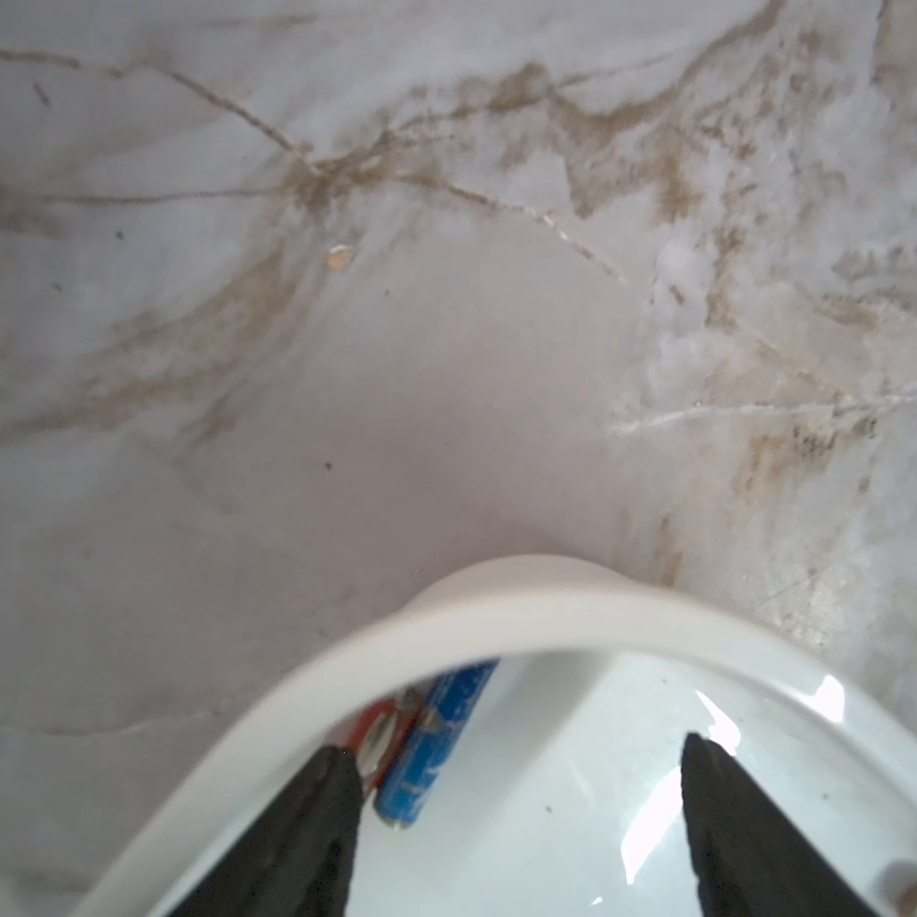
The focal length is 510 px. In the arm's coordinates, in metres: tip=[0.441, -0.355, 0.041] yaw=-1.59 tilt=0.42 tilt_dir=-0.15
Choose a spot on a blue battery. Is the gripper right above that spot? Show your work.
Blue battery: pixel (455, 692)
Spot straight below the gripper: (515, 704)
Error right in the image ≈ -0.013 m
Error up in the image ≈ 0.006 m
Image right, in the arm's axes = (cos(yaw), sin(yaw)) = (cos(-1.59), sin(-1.59)) = (-0.019, -1.000)
Image up, in the arm's axes = (-sin(yaw), cos(yaw)) = (1.000, -0.019)
Move = error right * image right + error up * image up = -0.013 * (-0.019, -1.000) + 0.006 * (1.000, -0.019) = (0.006, 0.013) m
Target = tip + move = (0.441, -0.355) + (0.006, 0.013) = (0.447, -0.342) m
Length of the move = sqrt(0.006^2 + 0.013^2) = 0.014 m
Lined up (within 0.02 m)? 0.014 < 0.02, so yes
